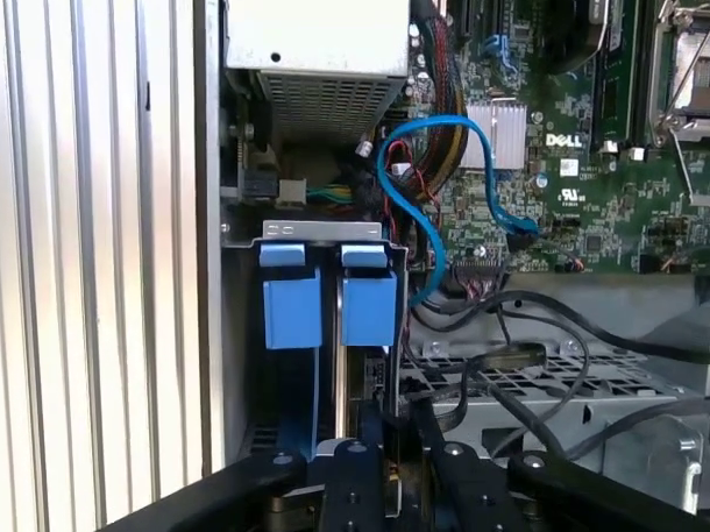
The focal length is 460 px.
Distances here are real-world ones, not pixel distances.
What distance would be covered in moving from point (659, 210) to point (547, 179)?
0.314ft

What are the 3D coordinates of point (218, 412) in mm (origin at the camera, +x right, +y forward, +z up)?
(-49, 162, -52)

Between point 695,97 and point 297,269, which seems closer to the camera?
point 297,269

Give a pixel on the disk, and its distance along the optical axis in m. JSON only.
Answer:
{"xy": [370, 299], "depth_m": 0.175}

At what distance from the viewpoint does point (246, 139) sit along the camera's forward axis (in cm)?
18.4

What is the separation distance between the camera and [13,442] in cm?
30.2

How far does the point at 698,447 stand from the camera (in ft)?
0.629

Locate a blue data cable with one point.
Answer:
(489, 165)

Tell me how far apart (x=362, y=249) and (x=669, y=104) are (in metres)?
0.285

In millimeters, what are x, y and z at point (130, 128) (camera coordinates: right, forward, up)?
(-145, 299, 89)

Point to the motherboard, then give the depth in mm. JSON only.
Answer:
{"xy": [589, 143], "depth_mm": 321}

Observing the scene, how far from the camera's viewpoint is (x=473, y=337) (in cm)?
33.5

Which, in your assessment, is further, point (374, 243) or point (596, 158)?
point (596, 158)

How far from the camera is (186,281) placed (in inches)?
12.21

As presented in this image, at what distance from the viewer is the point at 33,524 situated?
0.308 metres

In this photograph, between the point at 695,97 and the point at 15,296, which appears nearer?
the point at 15,296

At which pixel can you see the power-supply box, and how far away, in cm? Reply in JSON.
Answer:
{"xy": [316, 45], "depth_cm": 15.6}

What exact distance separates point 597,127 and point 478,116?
0.086 metres

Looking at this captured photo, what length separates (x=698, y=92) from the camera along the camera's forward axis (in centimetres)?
32.5

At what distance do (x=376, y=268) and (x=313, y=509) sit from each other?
0.098 m

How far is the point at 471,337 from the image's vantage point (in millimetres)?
335
